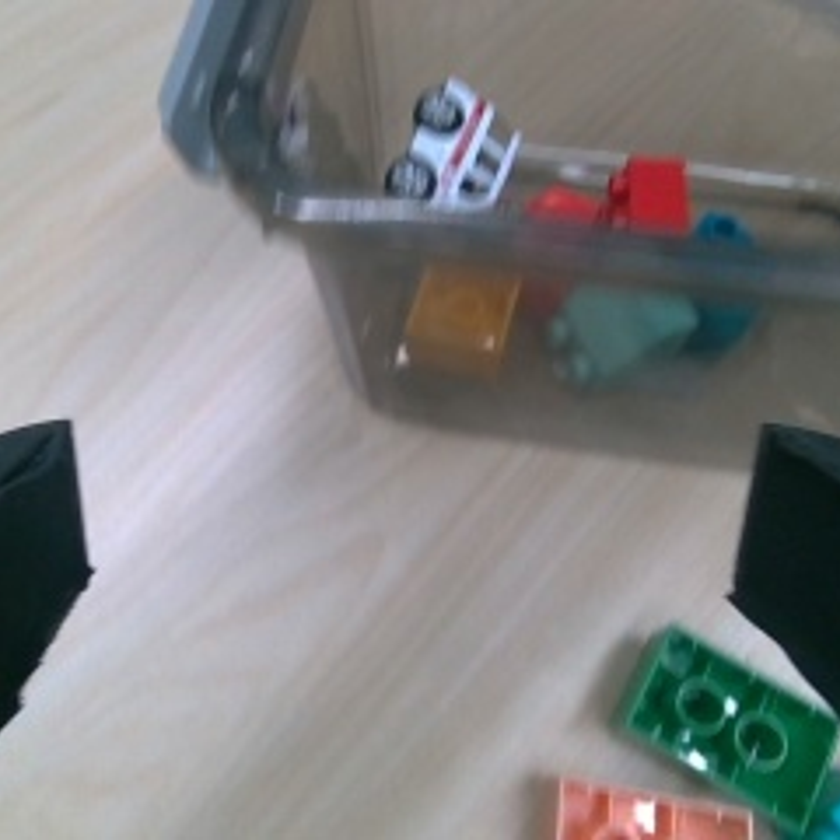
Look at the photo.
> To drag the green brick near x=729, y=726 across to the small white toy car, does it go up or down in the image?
up
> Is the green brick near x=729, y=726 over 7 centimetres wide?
No
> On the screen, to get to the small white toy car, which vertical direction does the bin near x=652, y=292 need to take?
up
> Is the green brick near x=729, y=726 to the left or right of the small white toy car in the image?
right
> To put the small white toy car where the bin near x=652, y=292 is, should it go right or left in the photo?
right
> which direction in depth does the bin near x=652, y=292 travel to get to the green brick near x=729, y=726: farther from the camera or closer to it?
farther
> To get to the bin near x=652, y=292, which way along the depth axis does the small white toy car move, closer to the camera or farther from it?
closer
